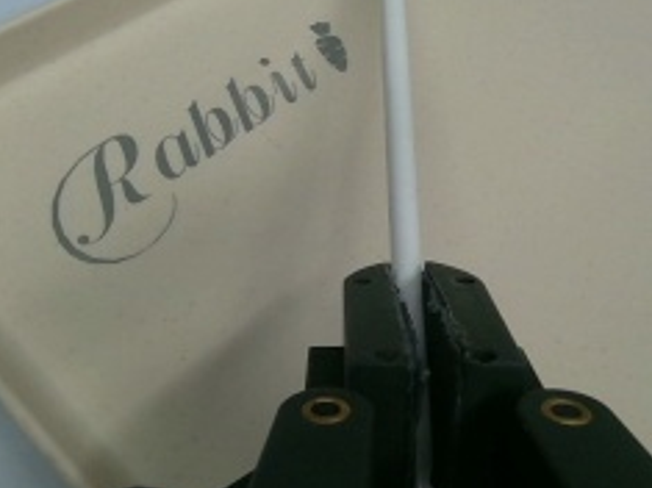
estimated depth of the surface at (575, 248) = 167 millimetres
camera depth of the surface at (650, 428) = 145 millimetres
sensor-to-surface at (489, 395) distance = 75 millimetres
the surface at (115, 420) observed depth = 131 millimetres
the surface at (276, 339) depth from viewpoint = 144 millimetres
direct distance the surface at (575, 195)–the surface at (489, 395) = 119 millimetres
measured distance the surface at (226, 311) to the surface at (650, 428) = 110 millimetres
